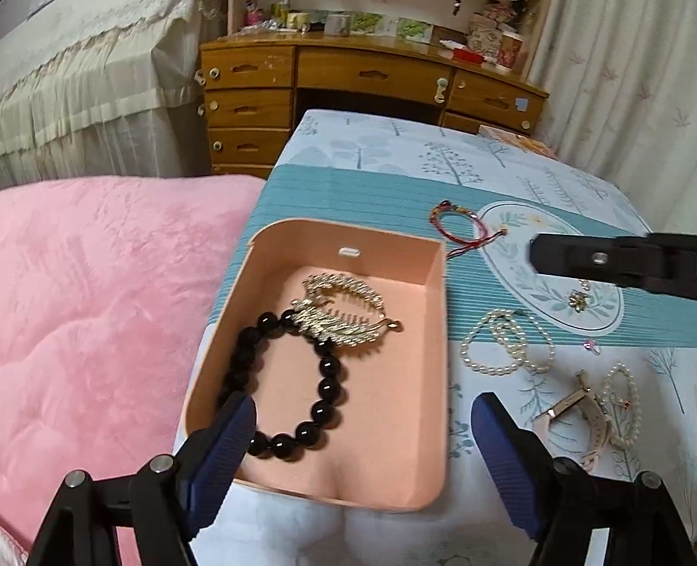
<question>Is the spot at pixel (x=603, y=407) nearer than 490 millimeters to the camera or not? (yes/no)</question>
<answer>yes</answer>
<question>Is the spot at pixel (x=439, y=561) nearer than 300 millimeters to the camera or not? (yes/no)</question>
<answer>yes</answer>
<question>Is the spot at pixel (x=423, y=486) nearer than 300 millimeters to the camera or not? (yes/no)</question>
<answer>yes</answer>
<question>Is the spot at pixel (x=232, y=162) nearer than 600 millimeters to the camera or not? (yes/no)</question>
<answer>no</answer>
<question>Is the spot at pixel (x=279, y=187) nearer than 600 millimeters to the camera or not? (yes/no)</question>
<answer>yes</answer>
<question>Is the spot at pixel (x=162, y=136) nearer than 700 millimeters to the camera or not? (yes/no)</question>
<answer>no</answer>
